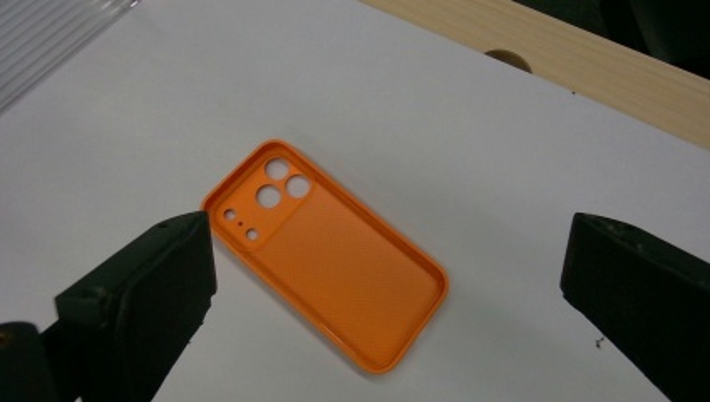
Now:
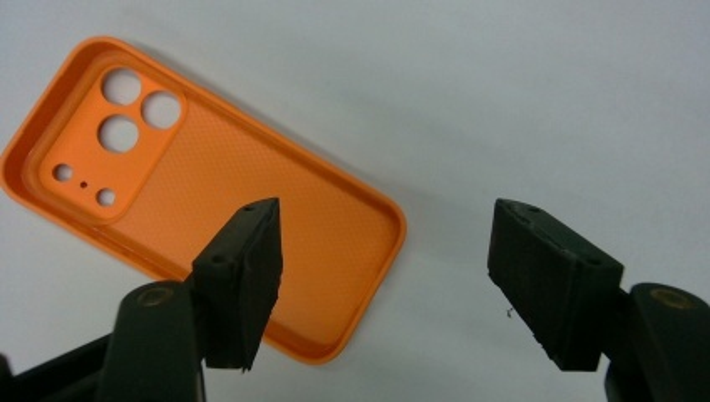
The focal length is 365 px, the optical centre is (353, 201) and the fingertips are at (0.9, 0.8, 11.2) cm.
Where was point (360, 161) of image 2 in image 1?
[420, 239]
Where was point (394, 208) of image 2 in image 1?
[441, 271]
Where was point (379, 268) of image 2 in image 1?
[424, 315]
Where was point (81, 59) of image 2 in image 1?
[261, 150]
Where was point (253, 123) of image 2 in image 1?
[356, 203]
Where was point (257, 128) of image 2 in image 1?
[357, 206]
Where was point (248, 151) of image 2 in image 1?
[347, 221]
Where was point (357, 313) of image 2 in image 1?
[406, 343]
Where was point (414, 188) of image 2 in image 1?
[455, 262]
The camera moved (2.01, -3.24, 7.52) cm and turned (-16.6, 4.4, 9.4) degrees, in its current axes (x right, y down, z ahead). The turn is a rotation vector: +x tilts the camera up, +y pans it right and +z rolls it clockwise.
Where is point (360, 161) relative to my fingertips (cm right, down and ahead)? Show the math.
In image 1: (420, 239)
Lens distortion: small
Without the rotation = (420, 239) rotated by (16.6, -4.4, -9.4) degrees = (389, 124)
Parallax in y = 124 - 161 = -37 px
Pixels from centre = 124 - 201 = -77 px
Depth = (focal length · move down - pixels from centre · move ahead) / parallax = (365 · (-3.24) - (-77) · 7.52) / (-37) = (-1182.6 - (-579.04)) / (-37) = -603.56 / (-37) = 16.3 cm
Right of the camera = (x - centre x) · depth / focal length = (360 - 353) · 16.3 / 365 = 0.3 cm
Down from the camera = (y - centre y) · depth / focal length = (161 - 201) · 16.3 / 365 = -1.8 cm
Offset = (right, down, depth) - fingertips = (0.3, -1.8, 16.3) - (0.9, 0.8, 11.2) = (-0.6, -2.6, 5.1) cm
Would closing now pinch that exact spot? no
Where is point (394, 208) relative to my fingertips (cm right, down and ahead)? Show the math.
In image 1: (441, 271)
Lens distortion: small
Without the rotation = (441, 271) rotated by (16.6, -4.4, -9.4) degrees = (413, 152)
Parallax in y = 152 - 208 = -56 px
Pixels from centre = 152 - 201 = -49 px
Depth = (focal length · move down - pixels from centre · move ahead) / parallax = (365 · (-3.24) - (-49) · 7.52) / (-56) = (-1182.6 - (-368.48)) / (-56) = -814.12 / (-56) = 14.5 cm
Right of the camera = (x - centre x) · depth / focal length = (394 - 353) · 14.5 / 365 = 1.6 cm
Down from the camera = (y - centre y) · depth / focal length = (208 - 201) · 14.5 / 365 = 0.3 cm
Offset = (right, down, depth) - fingertips = (1.6, 0.3, 14.5) - (0.9, 0.8, 11.2) = (0.7, -0.5, 3.3) cm
Would closing now pinch that exact spot? no
